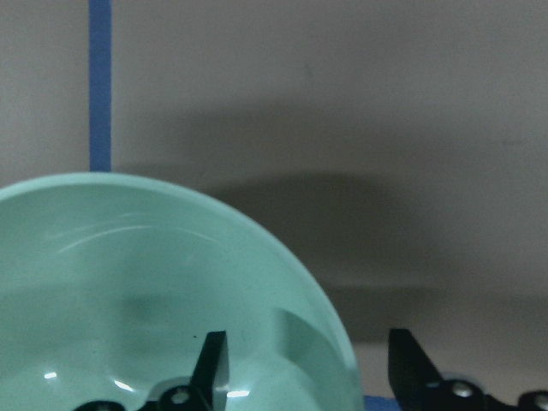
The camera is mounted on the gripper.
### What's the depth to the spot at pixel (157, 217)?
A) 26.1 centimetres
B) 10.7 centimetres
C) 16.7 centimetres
C

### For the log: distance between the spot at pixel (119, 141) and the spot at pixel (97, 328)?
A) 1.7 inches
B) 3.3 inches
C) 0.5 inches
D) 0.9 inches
B

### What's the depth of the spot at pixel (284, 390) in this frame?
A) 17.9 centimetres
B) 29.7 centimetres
A

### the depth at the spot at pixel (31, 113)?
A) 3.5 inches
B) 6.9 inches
B

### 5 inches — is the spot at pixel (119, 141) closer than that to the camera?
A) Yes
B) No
B

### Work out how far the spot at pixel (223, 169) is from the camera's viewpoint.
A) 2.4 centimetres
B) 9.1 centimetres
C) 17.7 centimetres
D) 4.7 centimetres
C

